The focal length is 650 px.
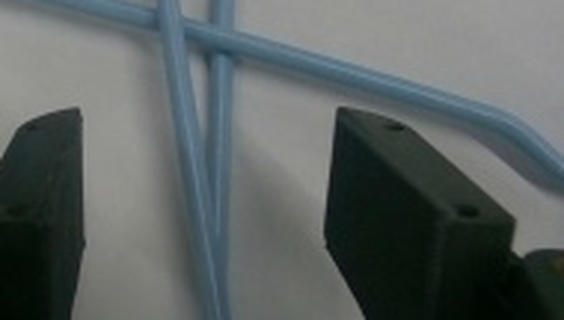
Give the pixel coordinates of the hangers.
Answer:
[173, 28]

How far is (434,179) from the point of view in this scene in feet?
0.270

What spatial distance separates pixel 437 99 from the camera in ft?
0.453

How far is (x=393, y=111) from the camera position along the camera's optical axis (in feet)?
0.454

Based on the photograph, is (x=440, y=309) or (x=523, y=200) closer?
(x=440, y=309)

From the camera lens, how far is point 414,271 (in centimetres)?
8.0

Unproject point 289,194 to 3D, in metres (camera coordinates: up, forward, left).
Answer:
(-0.007, 0.131, -0.001)

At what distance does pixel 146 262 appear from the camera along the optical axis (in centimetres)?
12.3

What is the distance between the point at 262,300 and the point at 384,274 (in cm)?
4.4

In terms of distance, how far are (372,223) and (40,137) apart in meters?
0.046

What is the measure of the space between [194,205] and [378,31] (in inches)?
2.12

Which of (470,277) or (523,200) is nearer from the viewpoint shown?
(470,277)

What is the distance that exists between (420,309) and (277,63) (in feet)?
0.226

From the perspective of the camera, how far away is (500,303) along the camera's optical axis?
3.02 inches

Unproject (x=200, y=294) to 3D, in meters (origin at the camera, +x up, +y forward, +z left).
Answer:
(-0.026, 0.123, 0.016)

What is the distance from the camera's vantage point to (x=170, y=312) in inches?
4.80

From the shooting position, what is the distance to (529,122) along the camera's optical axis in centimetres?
14.2
